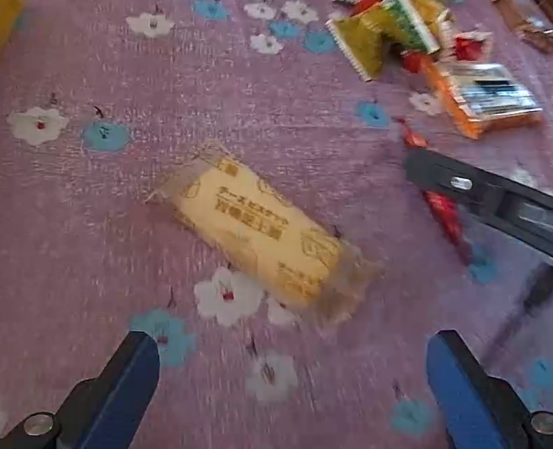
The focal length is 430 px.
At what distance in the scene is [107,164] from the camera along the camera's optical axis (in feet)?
0.55

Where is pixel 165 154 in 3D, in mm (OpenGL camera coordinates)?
(-48, 30, -179)

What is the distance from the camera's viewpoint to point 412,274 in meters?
0.19

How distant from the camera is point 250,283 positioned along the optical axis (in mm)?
164

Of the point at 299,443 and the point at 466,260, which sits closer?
the point at 299,443

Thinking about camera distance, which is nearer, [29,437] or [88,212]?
[29,437]

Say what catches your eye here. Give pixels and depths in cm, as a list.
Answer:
- pale yellow biscuit packet (264, 228): 16.6 cm

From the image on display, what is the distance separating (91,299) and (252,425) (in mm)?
71

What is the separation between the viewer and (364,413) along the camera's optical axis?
0.15 m

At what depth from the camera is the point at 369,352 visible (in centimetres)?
16.5

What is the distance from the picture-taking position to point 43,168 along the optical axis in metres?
0.16

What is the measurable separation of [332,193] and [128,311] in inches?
4.22

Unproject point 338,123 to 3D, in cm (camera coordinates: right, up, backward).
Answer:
(3.3, 5.5, -22.7)

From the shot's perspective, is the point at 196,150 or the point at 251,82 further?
the point at 251,82

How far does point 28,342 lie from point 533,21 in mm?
568

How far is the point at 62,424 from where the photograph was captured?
0.07 metres

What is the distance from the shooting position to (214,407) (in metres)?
0.14

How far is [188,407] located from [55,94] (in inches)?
5.82
